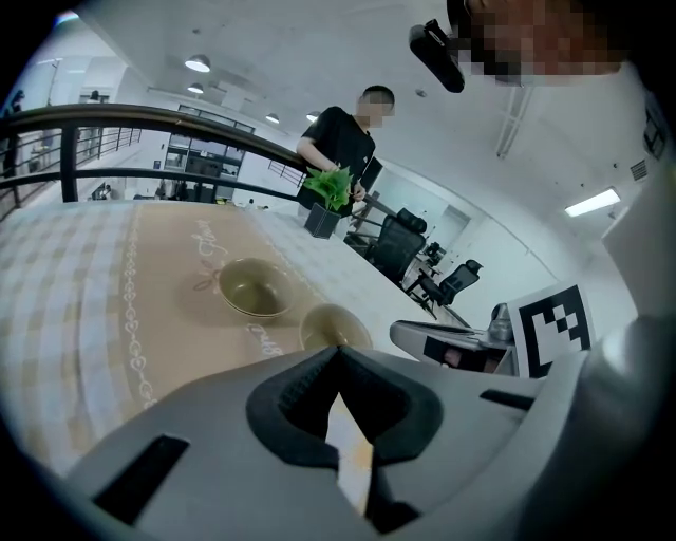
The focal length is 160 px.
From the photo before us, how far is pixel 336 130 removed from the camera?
2.160ft

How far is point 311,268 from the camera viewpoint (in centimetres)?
41.5

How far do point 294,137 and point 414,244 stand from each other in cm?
503.6

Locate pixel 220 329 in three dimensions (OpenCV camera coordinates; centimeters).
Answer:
(-15.8, 8.5, 18.0)

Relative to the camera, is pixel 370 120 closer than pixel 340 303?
No

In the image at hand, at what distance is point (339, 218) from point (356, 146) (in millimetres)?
490

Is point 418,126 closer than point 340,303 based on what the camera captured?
No

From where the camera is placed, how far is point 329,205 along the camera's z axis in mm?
547

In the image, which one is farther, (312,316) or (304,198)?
(304,198)

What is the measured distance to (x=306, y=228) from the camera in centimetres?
63.2

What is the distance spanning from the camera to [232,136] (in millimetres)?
449

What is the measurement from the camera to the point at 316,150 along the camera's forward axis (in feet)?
2.19

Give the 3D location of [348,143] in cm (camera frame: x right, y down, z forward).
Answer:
(5.8, -64.6, 71.4)

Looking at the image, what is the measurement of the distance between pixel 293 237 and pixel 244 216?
0.18 metres

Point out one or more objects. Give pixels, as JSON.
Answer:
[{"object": "black railing", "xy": [106, 122]}]

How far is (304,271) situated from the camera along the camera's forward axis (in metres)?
0.39

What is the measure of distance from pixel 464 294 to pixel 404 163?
3.27m

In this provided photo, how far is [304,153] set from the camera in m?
0.67
